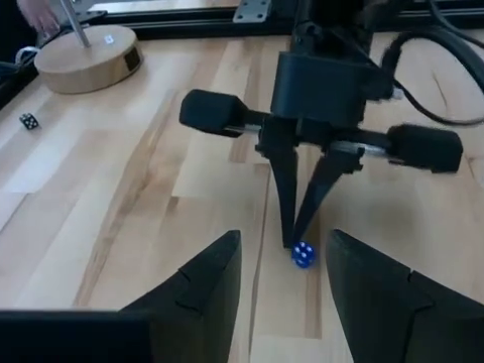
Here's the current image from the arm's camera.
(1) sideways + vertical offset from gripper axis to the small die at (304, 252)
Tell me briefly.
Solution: Approximately 2 centimeters to the right and 7 centimeters down.
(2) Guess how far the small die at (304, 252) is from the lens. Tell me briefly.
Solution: Around 24 centimeters.
